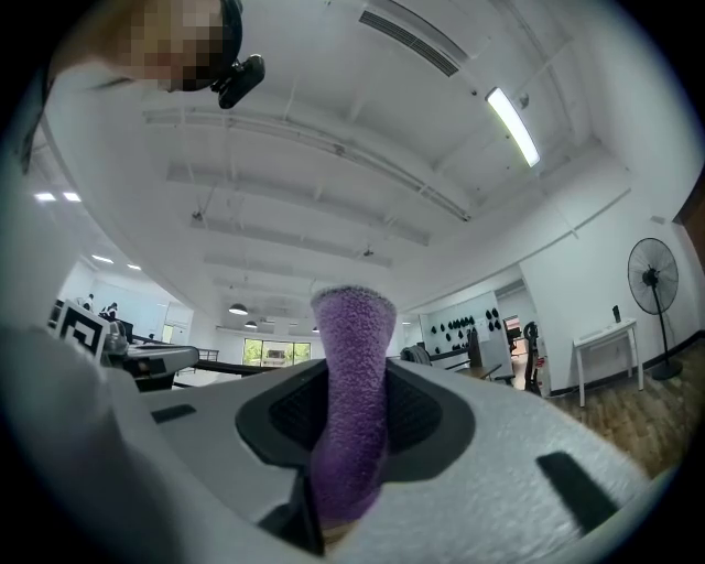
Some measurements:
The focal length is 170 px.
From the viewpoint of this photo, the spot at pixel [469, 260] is 2.93 meters away.
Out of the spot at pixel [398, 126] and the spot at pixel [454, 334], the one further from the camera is the spot at pixel [454, 334].
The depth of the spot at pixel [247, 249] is 4.09 meters.
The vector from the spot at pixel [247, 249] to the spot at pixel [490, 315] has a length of 7.13 meters.
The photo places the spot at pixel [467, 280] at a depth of 2.92 meters.
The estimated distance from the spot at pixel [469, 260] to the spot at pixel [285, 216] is 3.92 meters.
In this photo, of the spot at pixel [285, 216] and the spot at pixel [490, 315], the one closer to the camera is the spot at pixel [285, 216].
